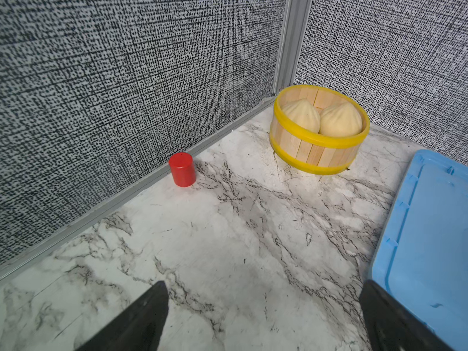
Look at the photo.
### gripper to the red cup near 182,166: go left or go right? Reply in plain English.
Measured against the claw, the red cup near 182,166 lies left.

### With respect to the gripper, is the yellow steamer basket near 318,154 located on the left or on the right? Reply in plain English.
In the photo, the yellow steamer basket near 318,154 is found to the right of the gripper.

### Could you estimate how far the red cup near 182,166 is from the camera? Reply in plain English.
The estimated depth of the red cup near 182,166 from the camera is 25.0 centimetres.

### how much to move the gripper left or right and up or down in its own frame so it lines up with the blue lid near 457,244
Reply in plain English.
The alignment correction needed for the blue lid near 457,244 in the gripper's own frame is 26.3 centimetres right and 10.3 centimetres down.

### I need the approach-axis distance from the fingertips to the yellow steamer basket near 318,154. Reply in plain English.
Along where the gripper points, the separation between its tips and the yellow steamer basket near 318,154 is 22.0 centimetres.

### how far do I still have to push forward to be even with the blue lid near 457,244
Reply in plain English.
The forward offset of the blue lid near 457,244 from the gripper's fingertips along the approach axis is 13.6 centimetres.

